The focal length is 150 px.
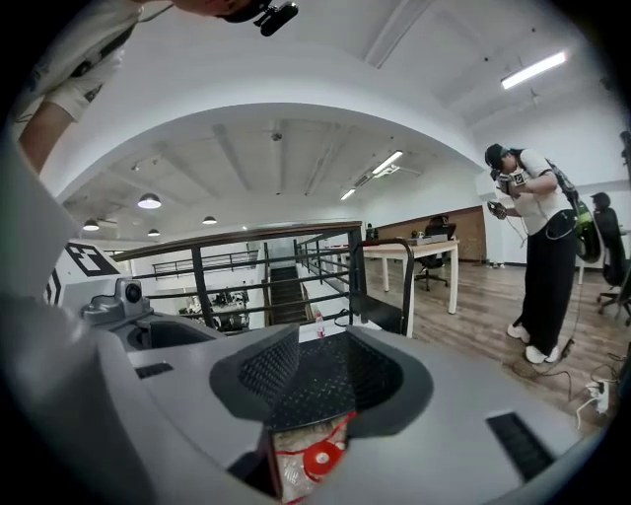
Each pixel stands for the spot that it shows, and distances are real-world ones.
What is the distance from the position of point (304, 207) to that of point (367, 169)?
3.310 m

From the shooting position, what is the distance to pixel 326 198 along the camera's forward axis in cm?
693.7

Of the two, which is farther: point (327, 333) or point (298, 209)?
point (298, 209)

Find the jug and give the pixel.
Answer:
(314, 459)

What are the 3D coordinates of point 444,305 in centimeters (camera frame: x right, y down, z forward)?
(147.1, 59.7, 137.9)

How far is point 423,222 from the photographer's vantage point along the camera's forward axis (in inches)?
160.51

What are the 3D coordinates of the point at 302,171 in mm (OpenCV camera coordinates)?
(-553, -2961, 4911)

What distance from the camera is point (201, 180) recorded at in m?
4.146

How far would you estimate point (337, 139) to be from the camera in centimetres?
315.9

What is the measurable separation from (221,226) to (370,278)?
21.368ft

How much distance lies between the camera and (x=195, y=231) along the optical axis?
574.7 cm

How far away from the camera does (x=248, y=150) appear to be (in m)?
3.421

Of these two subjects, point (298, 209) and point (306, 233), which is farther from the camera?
point (298, 209)

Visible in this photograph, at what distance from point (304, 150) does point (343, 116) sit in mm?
3053

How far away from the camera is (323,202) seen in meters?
6.952

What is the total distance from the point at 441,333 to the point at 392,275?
233.1cm

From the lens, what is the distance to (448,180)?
9.774 ft

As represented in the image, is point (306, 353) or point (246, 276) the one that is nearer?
point (306, 353)
